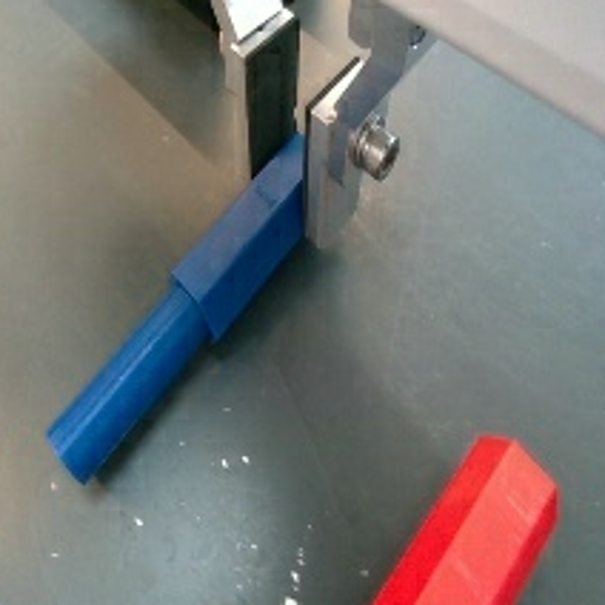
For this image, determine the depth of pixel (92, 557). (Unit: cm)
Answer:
11.5 cm or so.
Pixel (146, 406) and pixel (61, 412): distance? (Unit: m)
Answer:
It comes to 0.026 m.
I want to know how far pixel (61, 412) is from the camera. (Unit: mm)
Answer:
Its depth is about 129 mm.
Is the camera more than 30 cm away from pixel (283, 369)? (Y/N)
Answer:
N
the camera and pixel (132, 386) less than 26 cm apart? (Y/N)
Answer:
Y
